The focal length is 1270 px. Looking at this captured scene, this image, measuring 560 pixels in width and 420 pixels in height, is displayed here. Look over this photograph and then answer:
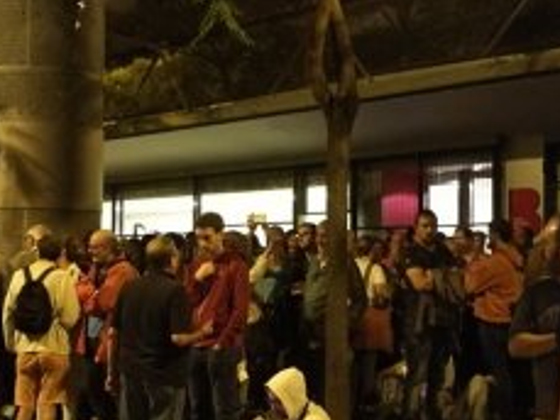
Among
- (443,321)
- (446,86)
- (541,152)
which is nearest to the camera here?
(443,321)

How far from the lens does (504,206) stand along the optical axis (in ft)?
56.7

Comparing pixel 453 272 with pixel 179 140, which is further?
pixel 179 140

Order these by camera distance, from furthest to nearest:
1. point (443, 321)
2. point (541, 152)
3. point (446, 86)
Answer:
1. point (541, 152)
2. point (446, 86)
3. point (443, 321)

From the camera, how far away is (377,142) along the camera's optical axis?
1885 cm

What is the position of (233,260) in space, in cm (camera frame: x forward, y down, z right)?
(984, 39, -36)

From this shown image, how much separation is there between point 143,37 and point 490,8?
9.07 meters

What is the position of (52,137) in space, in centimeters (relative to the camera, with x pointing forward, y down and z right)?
(1469, -83, -263)

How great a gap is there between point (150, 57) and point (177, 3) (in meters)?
1.88

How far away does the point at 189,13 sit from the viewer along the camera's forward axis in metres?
23.1

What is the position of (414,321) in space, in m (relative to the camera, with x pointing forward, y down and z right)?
(11.14, 0.98, 1.19)

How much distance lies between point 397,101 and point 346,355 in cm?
619

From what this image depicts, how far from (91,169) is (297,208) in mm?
6379

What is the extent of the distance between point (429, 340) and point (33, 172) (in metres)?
5.62

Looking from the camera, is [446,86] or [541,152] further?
[541,152]

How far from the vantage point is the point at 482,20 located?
15.4 m

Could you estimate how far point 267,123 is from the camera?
56.3 ft

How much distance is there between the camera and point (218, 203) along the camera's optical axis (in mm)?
22838

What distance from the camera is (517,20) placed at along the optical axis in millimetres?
14412

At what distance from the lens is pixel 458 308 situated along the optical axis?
11.2 metres

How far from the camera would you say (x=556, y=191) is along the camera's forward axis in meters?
17.0

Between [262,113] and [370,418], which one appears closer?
[370,418]

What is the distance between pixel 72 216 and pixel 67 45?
201cm
